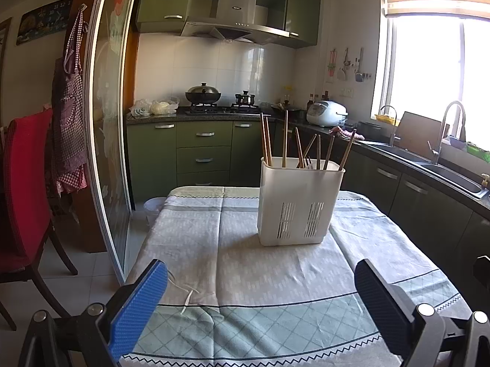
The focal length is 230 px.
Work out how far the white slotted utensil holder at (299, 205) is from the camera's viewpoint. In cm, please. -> Maybe 39.3 centimeters.
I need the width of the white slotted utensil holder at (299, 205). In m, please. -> 0.140 meters or so.
